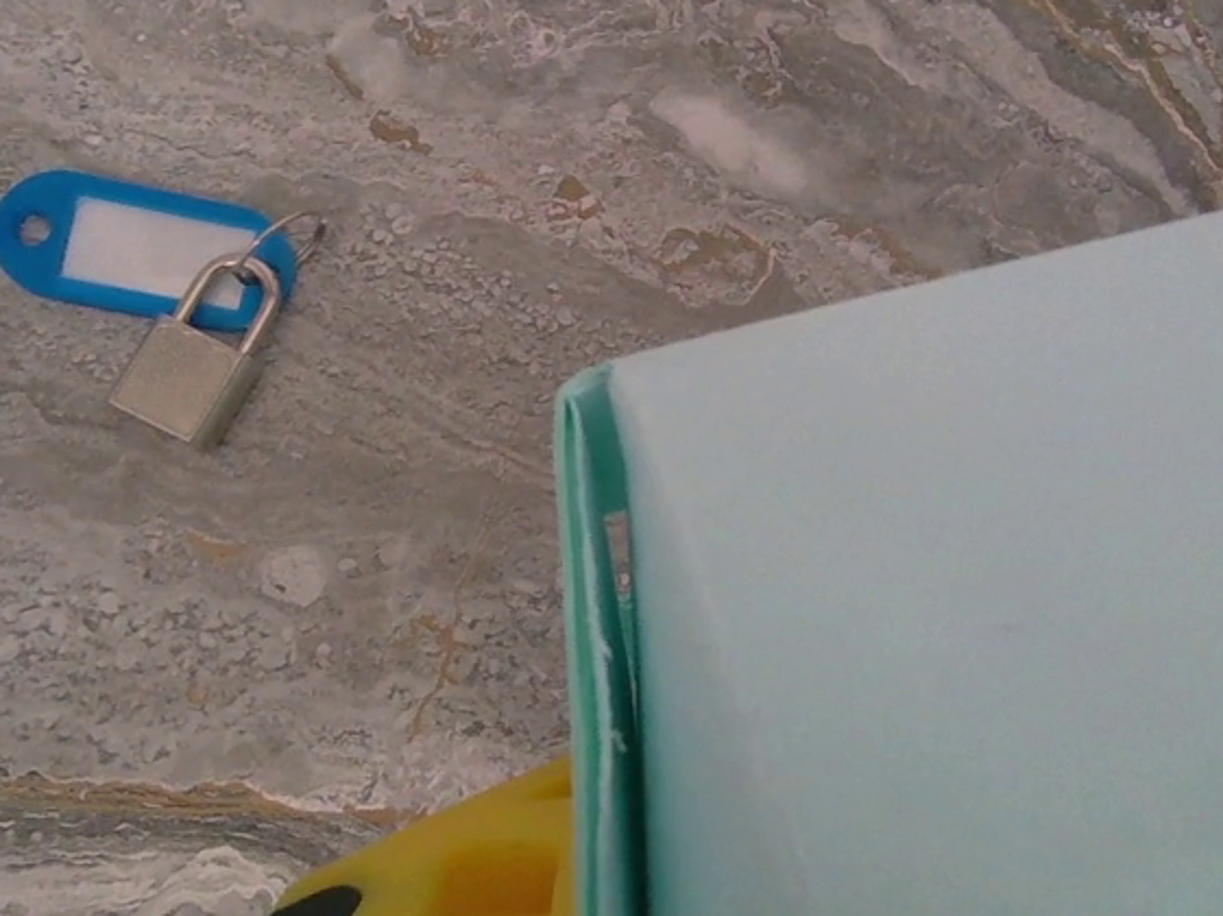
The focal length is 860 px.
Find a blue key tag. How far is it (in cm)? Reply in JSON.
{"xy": [81, 238], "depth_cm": 14.5}
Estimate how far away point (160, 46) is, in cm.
15.4
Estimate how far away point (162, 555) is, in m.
0.14
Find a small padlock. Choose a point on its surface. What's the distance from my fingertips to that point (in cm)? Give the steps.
Where the fingertips would meet: at (659, 803), depth ≈ 9.3 cm
Small padlock: at (188, 380), depth ≈ 13.9 cm
Forward = object depth − fingertip depth = 13.9 − 9.3 = 4.6 cm
Right of the fingertips ≈ -7.6 cm
Down from the fingertips ≈ -5.1 cm
Distance = √(forward² + right² + down²) = √(4.6² + (-7.6)² + (-5.1)²) = 10.2 cm
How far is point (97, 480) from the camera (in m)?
0.14
